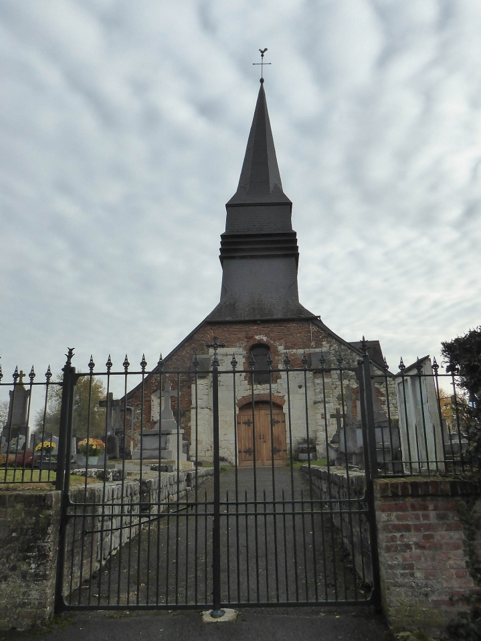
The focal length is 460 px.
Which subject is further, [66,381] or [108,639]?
[66,381]

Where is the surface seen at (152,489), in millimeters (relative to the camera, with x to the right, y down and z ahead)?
(-1306, 2516, 6898)

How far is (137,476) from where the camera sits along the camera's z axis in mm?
7214

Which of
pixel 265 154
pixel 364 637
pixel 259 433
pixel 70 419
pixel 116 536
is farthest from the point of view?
pixel 265 154

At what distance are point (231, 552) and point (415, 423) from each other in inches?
115

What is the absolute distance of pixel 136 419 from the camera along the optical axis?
687 inches

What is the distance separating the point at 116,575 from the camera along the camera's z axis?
16.5 feet

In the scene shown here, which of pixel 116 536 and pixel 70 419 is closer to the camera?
pixel 70 419

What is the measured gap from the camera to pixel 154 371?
4.20 meters

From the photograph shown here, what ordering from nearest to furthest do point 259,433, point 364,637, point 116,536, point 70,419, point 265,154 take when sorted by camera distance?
point 364,637, point 70,419, point 116,536, point 259,433, point 265,154

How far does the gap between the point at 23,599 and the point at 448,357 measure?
424 centimetres

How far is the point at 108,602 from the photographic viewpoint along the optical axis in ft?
13.0

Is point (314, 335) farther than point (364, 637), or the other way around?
point (314, 335)

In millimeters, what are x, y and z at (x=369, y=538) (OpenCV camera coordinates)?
(1149, 1944, 4125)

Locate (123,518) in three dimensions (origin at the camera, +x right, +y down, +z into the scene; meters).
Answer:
(-1.47, 2.49, 5.82)

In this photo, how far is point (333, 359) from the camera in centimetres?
1849

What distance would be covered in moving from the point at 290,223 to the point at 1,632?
2063cm

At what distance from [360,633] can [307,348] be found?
15.5 m

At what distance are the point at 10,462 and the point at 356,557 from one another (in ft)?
17.3

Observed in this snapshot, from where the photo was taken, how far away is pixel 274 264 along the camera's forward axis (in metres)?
21.6

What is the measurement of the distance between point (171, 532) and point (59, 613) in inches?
138

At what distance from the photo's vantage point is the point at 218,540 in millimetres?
4071

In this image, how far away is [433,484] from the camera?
390 cm
